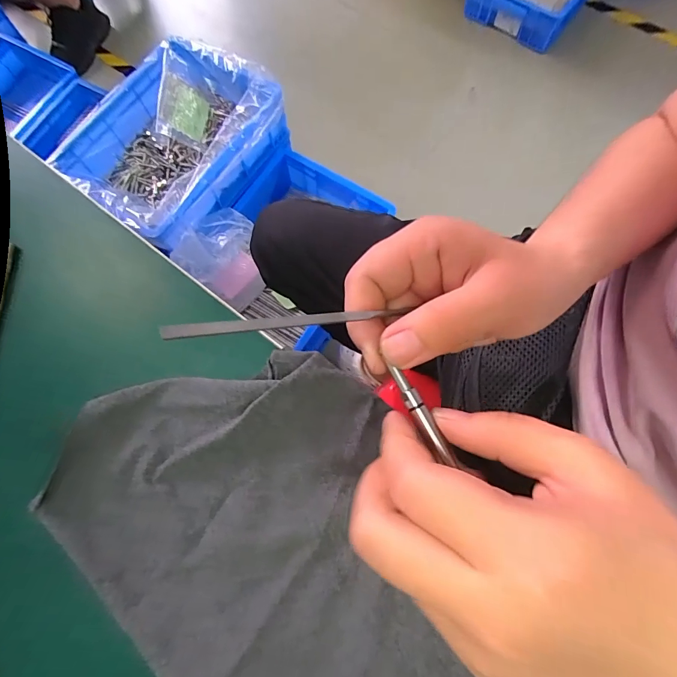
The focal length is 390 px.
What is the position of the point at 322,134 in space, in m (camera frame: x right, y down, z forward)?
(-0.058, -0.747, 1.420)

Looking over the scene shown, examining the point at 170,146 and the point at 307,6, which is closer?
the point at 170,146

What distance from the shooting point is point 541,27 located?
3.509ft

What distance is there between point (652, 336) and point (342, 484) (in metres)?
0.211

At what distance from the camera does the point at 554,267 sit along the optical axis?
17.2 cm

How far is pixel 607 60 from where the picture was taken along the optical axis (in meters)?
1.217

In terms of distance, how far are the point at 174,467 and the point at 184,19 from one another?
152.0cm

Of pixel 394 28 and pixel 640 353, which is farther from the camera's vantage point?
pixel 394 28

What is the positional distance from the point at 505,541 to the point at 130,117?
38.69 inches

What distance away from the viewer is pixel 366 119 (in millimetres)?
1403

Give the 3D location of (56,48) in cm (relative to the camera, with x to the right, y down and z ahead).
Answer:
(-74.9, -77.1, 103.0)

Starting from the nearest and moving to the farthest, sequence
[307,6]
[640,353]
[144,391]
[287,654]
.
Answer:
1. [287,654]
2. [144,391]
3. [640,353]
4. [307,6]

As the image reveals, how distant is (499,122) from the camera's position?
139.6cm

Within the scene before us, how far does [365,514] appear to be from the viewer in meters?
0.128

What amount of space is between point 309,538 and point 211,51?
0.911 m

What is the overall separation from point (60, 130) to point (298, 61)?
72.2 centimetres

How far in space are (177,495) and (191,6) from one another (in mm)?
1507

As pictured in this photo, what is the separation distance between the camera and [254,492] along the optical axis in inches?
7.05

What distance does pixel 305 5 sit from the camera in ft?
3.728

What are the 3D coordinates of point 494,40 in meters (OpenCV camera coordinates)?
(0.477, -0.912, 1.186)

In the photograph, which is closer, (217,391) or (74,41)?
(217,391)

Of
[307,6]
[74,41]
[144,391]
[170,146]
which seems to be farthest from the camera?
[307,6]

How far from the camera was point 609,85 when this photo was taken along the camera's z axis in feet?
4.156
